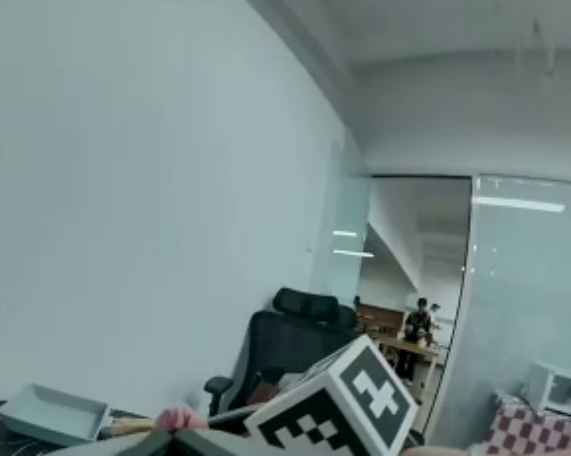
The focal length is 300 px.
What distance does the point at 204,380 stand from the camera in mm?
1250

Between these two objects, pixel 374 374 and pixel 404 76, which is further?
pixel 404 76

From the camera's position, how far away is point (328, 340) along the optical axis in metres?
1.58

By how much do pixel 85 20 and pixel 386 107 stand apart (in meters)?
2.90

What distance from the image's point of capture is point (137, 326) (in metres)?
0.93

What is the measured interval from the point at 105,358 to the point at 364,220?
8.410 ft

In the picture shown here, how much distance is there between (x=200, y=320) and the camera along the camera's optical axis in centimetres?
121.3

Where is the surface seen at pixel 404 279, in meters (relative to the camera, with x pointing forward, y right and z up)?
(5.249, 2.042, -0.813)

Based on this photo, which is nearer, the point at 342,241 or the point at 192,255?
the point at 192,255

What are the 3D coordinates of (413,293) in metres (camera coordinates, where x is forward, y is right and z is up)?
(5.276, 2.255, -1.046)

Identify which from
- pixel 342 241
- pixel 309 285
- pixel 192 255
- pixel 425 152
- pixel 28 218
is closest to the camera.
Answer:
pixel 28 218

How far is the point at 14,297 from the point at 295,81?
187.8 cm

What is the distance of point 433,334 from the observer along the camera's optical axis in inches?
191.36

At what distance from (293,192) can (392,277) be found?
4031 millimetres

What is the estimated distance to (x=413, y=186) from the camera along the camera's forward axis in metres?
4.13

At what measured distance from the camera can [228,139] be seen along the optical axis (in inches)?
52.51

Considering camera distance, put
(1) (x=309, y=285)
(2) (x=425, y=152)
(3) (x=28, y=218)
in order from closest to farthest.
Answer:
(3) (x=28, y=218), (1) (x=309, y=285), (2) (x=425, y=152)

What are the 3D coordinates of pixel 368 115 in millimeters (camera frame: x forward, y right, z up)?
(3182, 871, 1139)

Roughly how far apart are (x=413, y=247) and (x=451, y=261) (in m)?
0.66

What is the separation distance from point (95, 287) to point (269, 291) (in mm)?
1038

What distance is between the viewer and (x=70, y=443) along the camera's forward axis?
34.2 cm

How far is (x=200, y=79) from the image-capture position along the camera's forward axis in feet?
3.89

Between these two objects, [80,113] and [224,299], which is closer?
[80,113]
